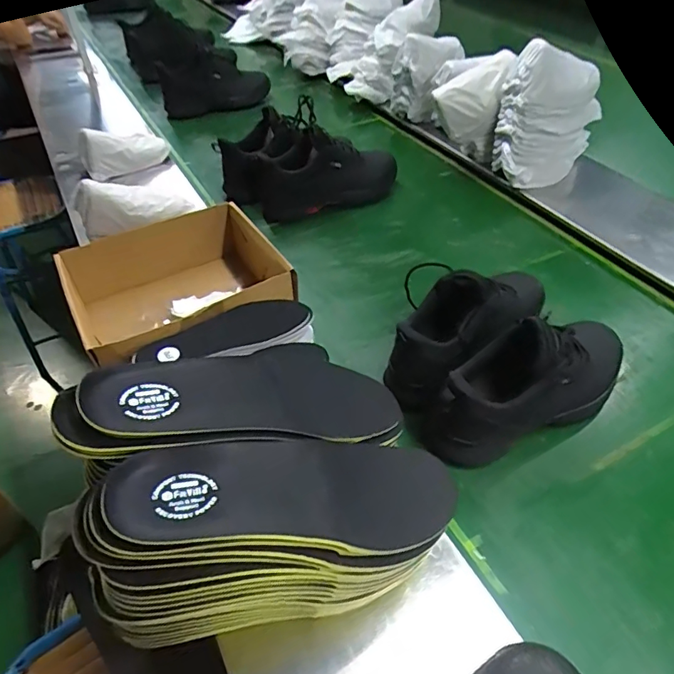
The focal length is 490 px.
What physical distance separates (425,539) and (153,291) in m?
0.588

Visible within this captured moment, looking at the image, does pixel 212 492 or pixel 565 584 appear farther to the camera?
pixel 565 584

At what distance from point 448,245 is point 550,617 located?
0.589 meters

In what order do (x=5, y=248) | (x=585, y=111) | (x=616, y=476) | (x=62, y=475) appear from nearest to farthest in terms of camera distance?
(x=616, y=476)
(x=585, y=111)
(x=62, y=475)
(x=5, y=248)

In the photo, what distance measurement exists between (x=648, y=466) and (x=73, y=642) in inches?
29.46

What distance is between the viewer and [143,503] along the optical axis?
1.071 ft

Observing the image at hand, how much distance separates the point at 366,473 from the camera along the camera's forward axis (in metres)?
0.416

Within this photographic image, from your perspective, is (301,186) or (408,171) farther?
(408,171)

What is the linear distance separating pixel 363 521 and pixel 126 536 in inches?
6.54

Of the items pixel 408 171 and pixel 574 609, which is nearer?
pixel 574 609

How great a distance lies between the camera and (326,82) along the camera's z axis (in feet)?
4.524

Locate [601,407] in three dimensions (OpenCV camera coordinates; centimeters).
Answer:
(34.3, 9.1, 63.1)

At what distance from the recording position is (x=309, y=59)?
139.9 centimetres

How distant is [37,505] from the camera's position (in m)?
1.237

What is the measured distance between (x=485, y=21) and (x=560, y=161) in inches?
26.49

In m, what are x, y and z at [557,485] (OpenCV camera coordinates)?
(0.255, 0.171, 0.562)

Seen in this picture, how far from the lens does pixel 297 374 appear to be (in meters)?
0.485

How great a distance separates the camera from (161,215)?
77.1 centimetres

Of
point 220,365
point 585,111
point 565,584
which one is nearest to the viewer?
point 220,365

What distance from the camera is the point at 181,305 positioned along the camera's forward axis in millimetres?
740

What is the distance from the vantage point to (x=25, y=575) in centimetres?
108.9

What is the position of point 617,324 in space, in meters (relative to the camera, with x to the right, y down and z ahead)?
(0.425, -0.019, 0.737)

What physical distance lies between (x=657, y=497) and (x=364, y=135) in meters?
1.044
